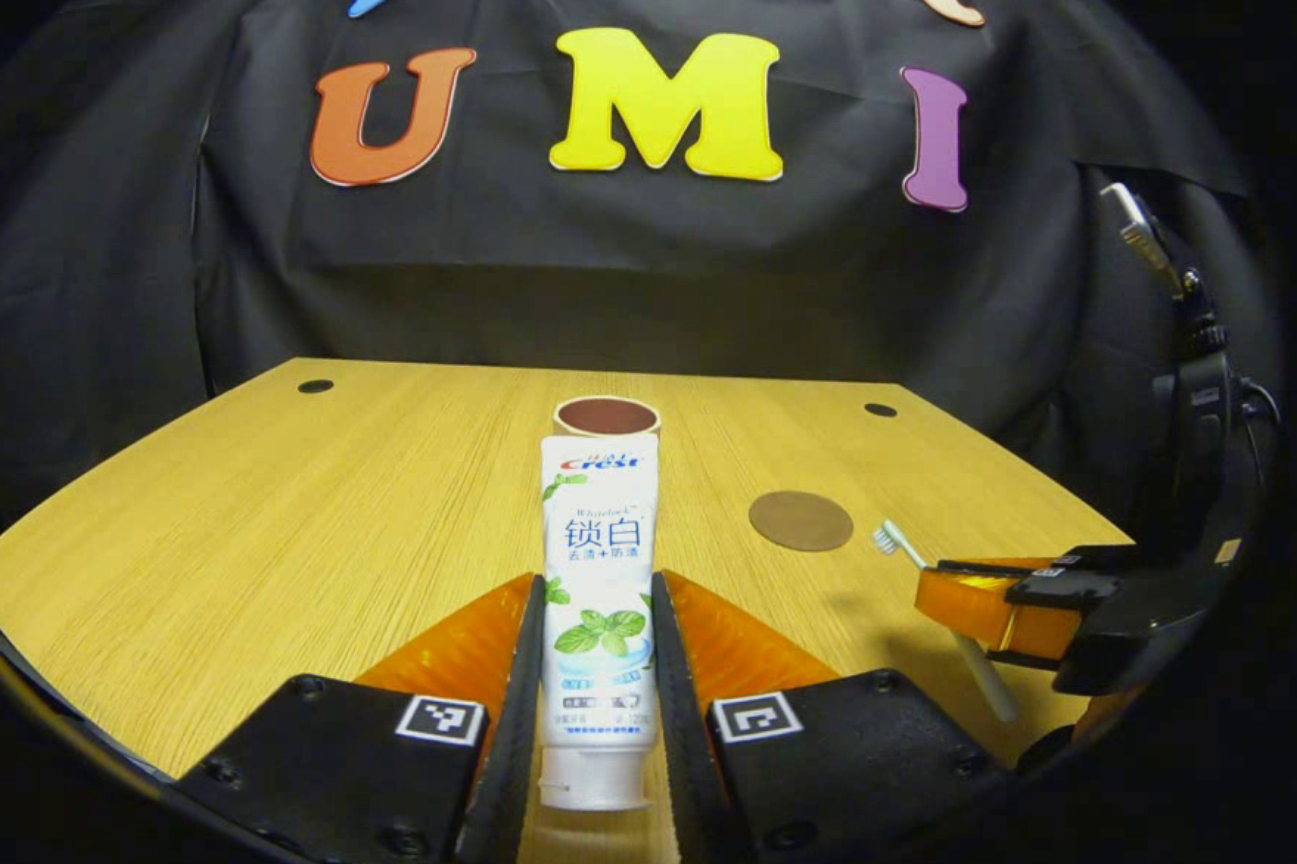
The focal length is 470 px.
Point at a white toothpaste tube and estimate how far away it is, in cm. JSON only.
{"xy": [597, 586], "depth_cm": 12.4}
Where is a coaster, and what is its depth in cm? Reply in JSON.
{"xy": [799, 521], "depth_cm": 33.7}
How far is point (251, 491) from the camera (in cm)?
31.8
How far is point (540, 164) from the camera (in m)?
0.607
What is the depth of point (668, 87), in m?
0.556
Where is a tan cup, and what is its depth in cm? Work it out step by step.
Location: (606, 416)
Endpoints: (553, 415), (658, 415)
Size in the image = 658 - 553 = 105 px
Real size ≈ 7.1 cm
Distance = focal length · real size / size in the image = 470 · 7.1 / 105 = 31.8 cm
